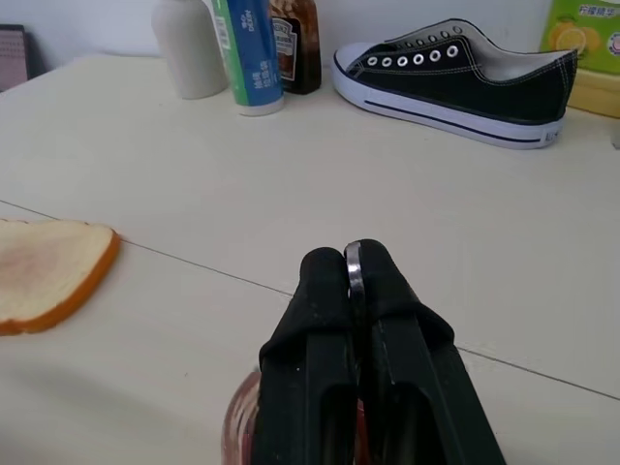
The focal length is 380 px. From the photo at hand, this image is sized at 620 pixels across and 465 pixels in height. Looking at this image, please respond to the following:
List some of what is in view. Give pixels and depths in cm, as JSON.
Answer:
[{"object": "browner slice", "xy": [47, 271], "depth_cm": 27.4}]

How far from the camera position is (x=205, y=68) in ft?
1.639

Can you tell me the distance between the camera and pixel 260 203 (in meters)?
0.330

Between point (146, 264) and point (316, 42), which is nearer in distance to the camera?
point (146, 264)

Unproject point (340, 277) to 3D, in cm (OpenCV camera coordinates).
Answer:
(0.7, 0.9, 7.9)

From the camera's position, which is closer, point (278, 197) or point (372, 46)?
point (278, 197)

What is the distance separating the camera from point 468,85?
0.368m

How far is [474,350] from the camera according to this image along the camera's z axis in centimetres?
21.2

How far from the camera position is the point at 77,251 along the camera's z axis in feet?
0.939

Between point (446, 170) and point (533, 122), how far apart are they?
88mm

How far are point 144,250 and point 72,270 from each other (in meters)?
0.051

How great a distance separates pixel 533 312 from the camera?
0.226 metres

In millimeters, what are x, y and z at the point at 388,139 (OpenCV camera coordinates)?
(85, -95, 390)

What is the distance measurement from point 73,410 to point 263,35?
0.375 metres

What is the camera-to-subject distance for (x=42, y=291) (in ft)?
0.854

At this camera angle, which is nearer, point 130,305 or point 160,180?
point 130,305

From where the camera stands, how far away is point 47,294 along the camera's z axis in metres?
0.257

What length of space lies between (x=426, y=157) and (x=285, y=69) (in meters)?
0.227
